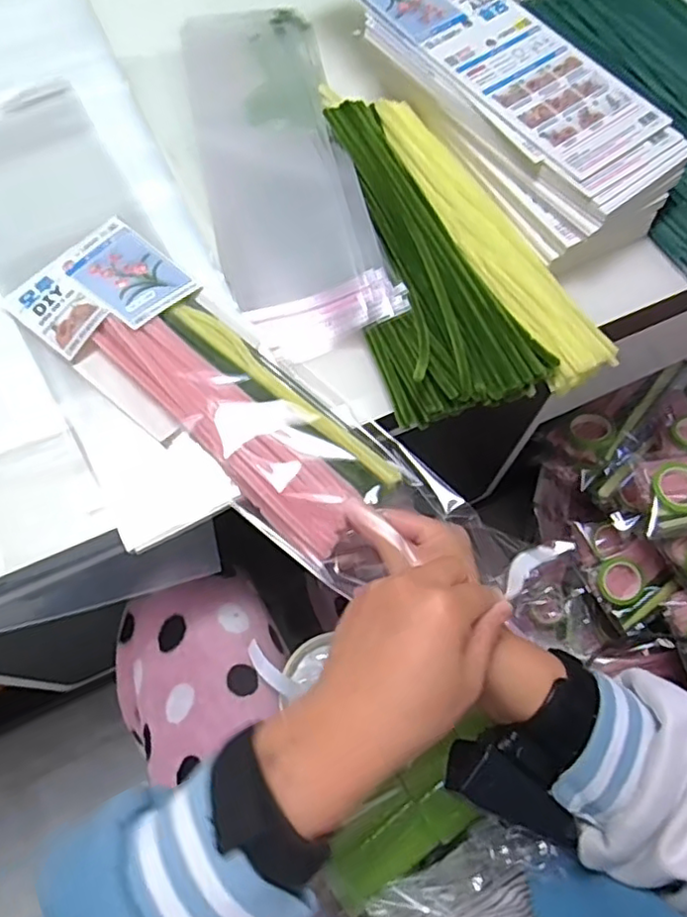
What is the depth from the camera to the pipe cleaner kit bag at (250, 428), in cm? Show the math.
Edges: (35, 274), (381, 573)
True span across the line of sight ~ 32.4 cm
Span in the image = sqrt((381 - 35)**2 + (573 - 274)**2) = 457 px
Focal length ~ 620 px
Depth = focal length * true span / span in the image = 620 * 32.4 / 457 = 44.0 cm
